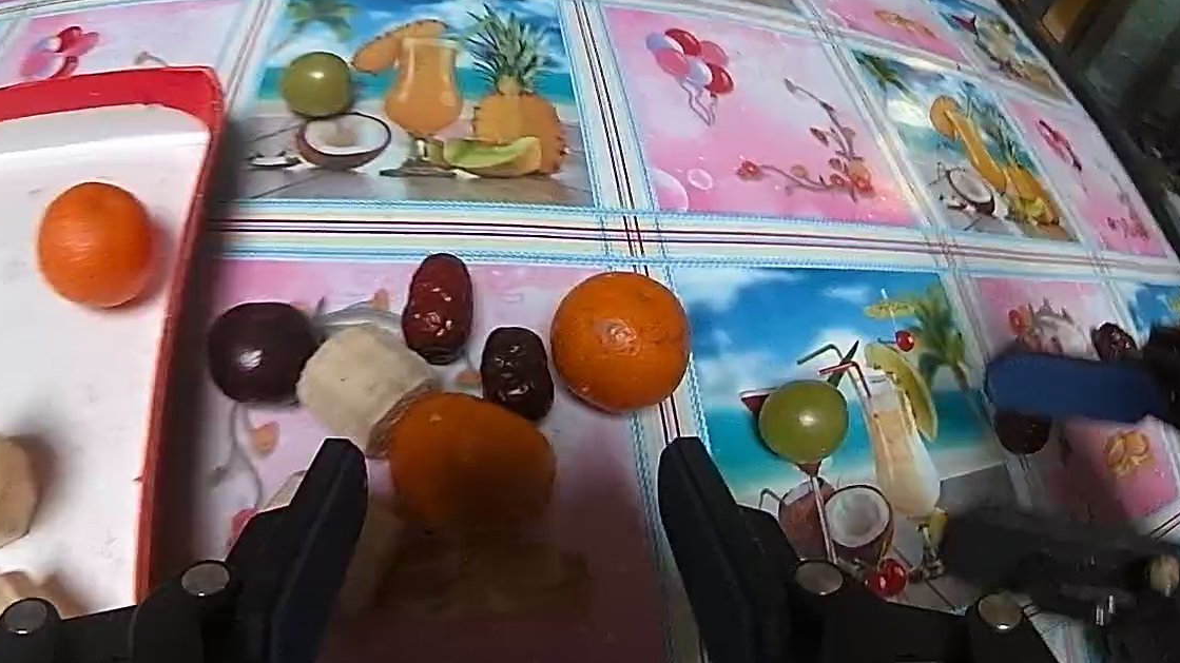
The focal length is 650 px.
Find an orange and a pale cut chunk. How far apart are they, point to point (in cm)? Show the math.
Orange: pixel (472, 461), depth: about 13.2 cm
Pale cut chunk: pixel (365, 376), depth: about 14.6 cm
Gap across the image: about 3.0 cm
Depth gap = 14.6 - 13.2 = 1.4 cm
Total distance = sqrt(gap across the image^2 + depth gap^2) = sqrt(3.0^2 + 1.4^2) = 3.3 cm
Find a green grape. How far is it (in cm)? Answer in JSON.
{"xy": [803, 422], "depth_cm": 16.1}
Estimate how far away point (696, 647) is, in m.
0.139
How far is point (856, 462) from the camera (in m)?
0.174
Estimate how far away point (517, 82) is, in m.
0.249
